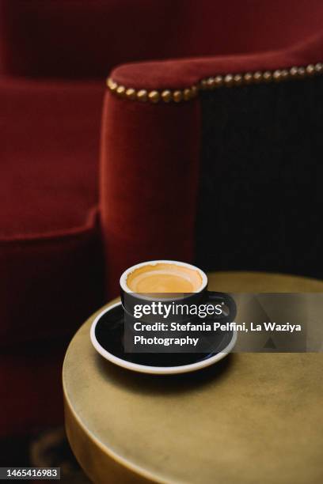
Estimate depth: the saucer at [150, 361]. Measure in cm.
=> 71.3 centimeters
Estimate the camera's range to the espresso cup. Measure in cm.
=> 74.8 centimeters
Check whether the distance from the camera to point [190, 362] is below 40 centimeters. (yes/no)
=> No
